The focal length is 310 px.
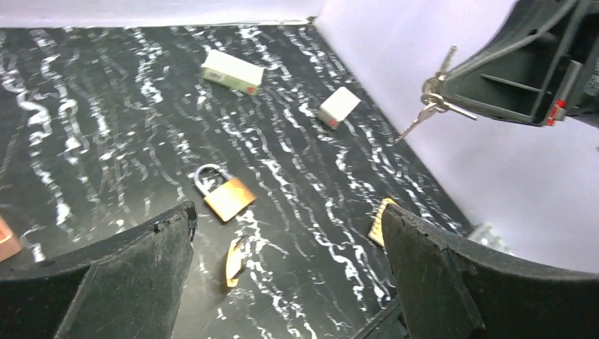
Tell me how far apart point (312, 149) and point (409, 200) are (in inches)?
9.65

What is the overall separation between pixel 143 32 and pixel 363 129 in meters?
0.524

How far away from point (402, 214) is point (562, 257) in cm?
75.0

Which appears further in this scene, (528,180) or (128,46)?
(528,180)

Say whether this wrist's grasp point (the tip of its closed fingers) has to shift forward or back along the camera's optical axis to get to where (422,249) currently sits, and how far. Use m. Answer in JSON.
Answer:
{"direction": "back", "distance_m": 0.047}

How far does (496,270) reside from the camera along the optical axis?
0.070 m

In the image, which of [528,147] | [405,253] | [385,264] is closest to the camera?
[405,253]

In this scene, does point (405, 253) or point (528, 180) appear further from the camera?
point (528, 180)

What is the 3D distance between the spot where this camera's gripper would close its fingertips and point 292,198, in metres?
0.402

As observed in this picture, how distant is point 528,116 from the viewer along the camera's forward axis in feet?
0.778

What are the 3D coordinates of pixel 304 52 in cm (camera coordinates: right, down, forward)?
(2.7, -31.9, 81.2)

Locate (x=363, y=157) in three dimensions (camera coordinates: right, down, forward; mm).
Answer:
(156, -33, 686)

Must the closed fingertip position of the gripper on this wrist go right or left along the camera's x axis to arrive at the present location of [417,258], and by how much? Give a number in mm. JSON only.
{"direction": "right", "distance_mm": 46}

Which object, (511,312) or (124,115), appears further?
(124,115)

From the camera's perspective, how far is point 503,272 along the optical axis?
6.7 cm

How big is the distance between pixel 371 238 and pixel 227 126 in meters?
0.344

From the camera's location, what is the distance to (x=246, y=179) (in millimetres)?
533

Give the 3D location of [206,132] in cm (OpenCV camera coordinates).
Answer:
(-15.7, -7.2, 55.0)

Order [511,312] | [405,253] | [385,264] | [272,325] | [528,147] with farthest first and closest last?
[528,147]
[385,264]
[272,325]
[405,253]
[511,312]

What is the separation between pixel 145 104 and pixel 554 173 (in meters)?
0.787

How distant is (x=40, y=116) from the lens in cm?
44.5

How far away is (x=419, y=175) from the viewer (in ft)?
2.416

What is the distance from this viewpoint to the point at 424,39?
708mm

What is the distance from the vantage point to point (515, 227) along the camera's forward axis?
68.4 centimetres

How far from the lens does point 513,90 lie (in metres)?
0.242

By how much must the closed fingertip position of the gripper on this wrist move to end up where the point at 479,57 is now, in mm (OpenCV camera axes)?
(146, -107, 84)

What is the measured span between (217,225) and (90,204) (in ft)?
0.569
